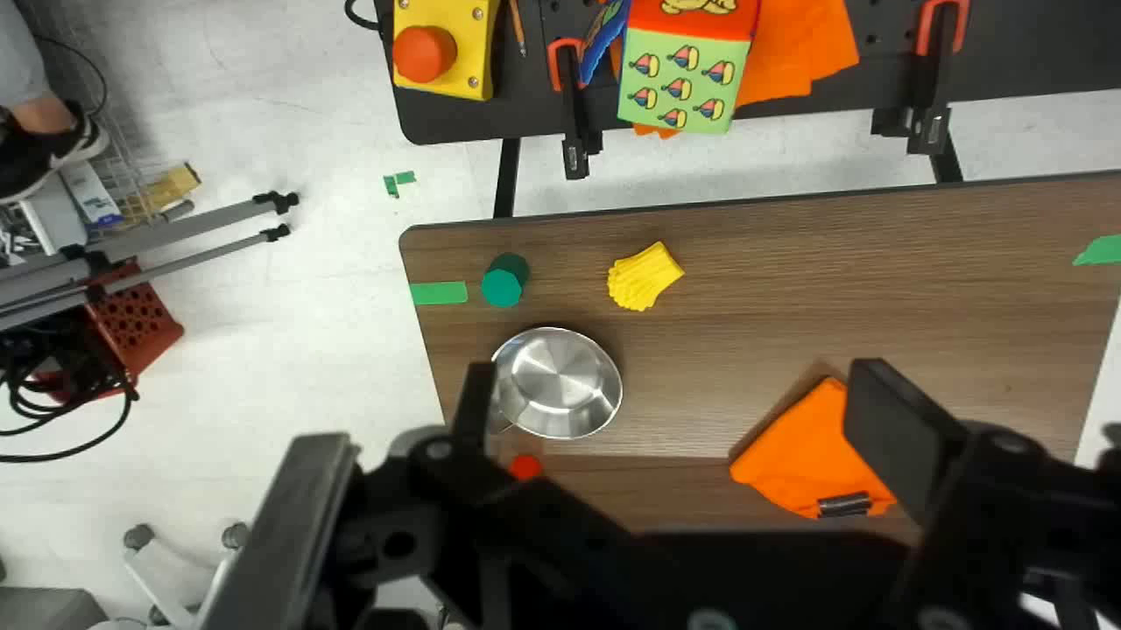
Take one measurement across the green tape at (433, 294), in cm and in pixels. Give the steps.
Real size ≈ 5.9 cm
Opposite edges: (412, 294), (467, 292)
Size in pixels = √((467 − 412)² + (294 − 292)²) = 55 px
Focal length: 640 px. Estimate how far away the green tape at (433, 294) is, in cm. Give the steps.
Depth = focal length × real size / size in pixels = 640 × 5.9 / 55 = 68.7 cm
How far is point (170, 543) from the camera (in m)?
2.16
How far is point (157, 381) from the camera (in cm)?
180.1
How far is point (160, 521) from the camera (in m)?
2.11
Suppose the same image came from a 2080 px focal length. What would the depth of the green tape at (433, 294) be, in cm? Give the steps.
Depth = focal length × real size / size in pixels = 2080 × 5.9 / 55 = 223.1 cm
